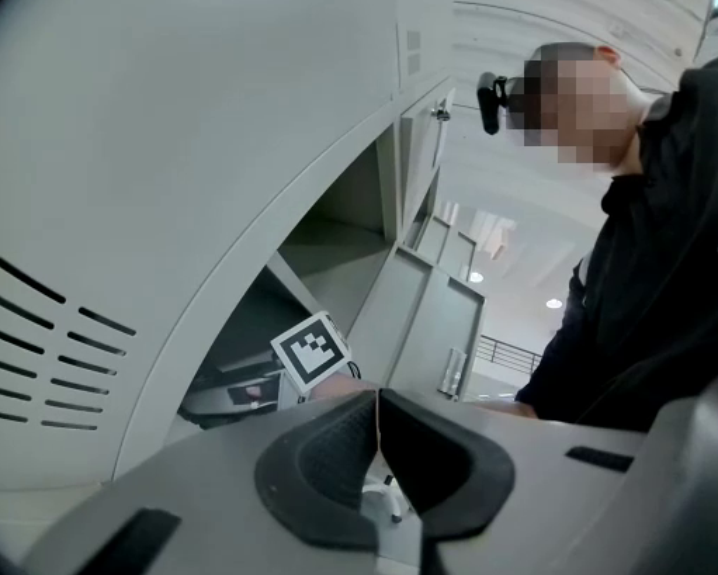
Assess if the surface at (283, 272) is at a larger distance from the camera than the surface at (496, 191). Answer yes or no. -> No
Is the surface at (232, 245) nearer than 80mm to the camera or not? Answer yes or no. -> No
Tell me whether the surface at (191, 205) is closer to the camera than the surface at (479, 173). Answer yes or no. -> Yes
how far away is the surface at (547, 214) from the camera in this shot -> Roughly 1355mm
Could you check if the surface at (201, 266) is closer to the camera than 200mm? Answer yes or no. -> Yes
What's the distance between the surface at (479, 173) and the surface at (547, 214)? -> Roughly 691mm
